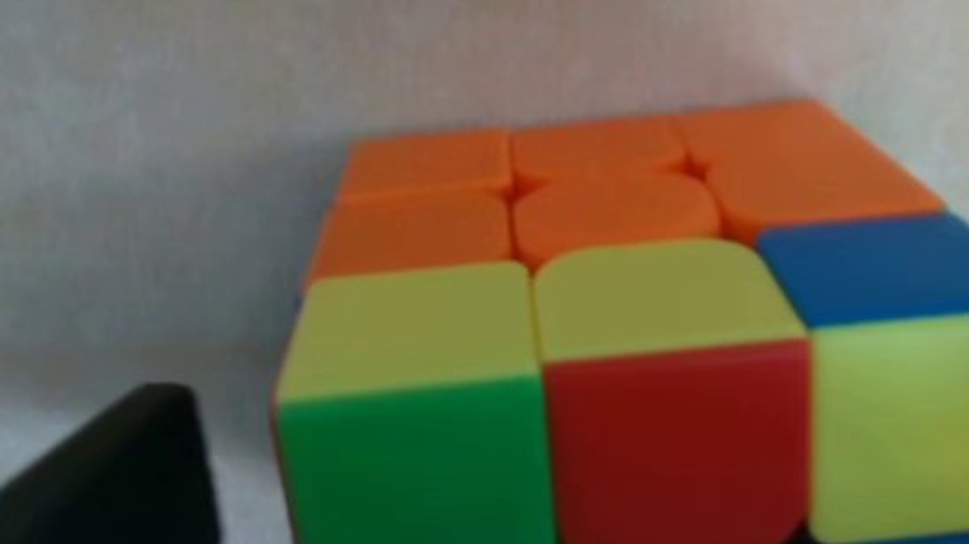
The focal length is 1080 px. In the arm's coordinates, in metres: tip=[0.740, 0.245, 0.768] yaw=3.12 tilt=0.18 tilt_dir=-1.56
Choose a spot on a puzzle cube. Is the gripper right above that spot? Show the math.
Puzzle cube: at (656, 396)
Spot straight below the gripper: (605, 453)
Gap right in the picture ≈ 0.003 m
Gap up in the picture ≈ 0.021 m
Picture right, in the arm's axes = (cos(yaw), sin(yaw)) = (cos(3.12), sin(3.12)) = (-1.000, 0.022)
Picture up, in the arm's axes = (-sin(yaw), cos(yaw)) = (-0.022, -1.000)
Move = gap right × picture right + gap up × picture up = 0.003 × (-1.000, 0.022) + 0.021 × (-0.022, -1.000) = (-0.003, -0.021) m
New position = tip + move = (0.740, 0.245) + (-0.003, -0.021) = (0.737, 0.224) m
Distance to move = √((-0.003)² + (-0.021)²) = 0.021 m
Lined up (within 0.02 m)? 0.021 ≥ 0.02, so no
